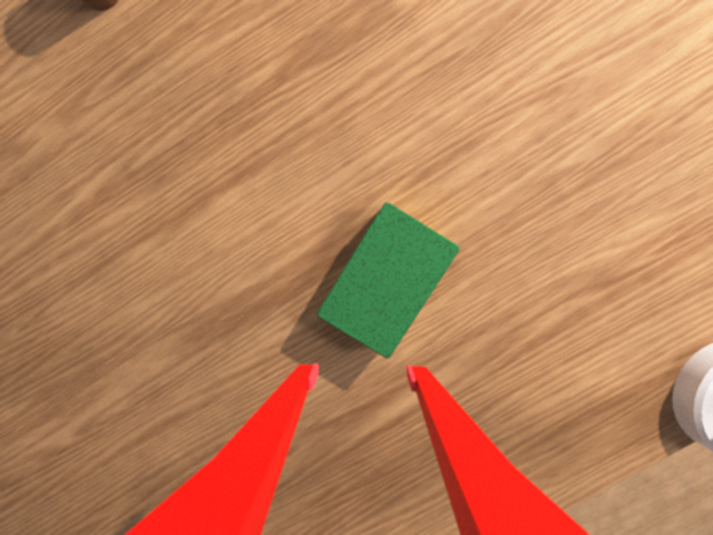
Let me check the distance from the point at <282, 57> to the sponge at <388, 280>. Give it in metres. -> ~0.18 m.
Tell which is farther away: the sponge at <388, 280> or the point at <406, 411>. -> The point at <406, 411>.
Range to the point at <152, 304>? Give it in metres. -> ~0.27 m.
